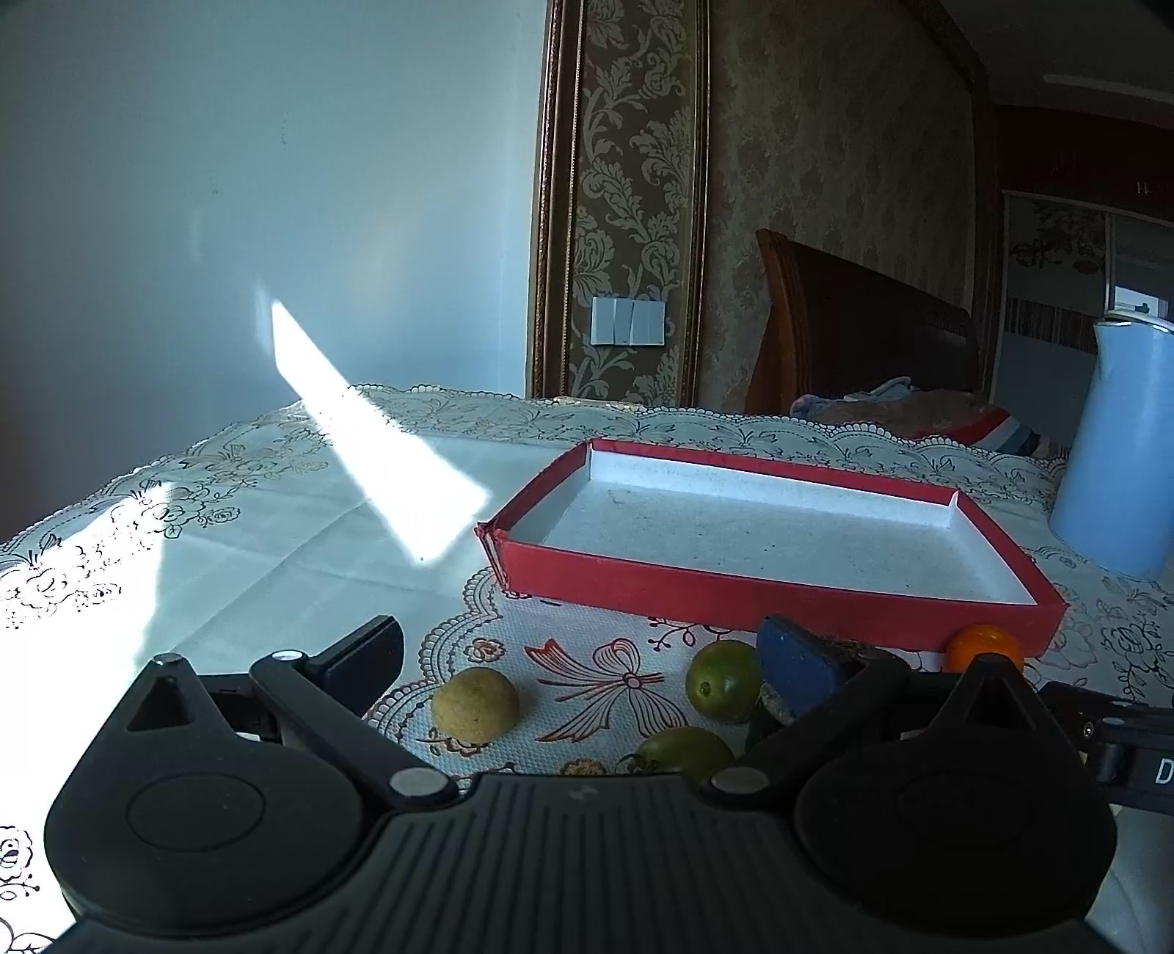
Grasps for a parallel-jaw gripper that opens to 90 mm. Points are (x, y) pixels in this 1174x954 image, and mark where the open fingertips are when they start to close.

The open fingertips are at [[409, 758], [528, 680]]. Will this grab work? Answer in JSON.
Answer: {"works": true}

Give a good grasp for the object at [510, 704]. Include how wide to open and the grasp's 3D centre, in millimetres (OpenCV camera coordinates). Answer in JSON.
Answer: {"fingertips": [[414, 743], [533, 697]], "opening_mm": 50, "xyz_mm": [-38, 84, 185]}

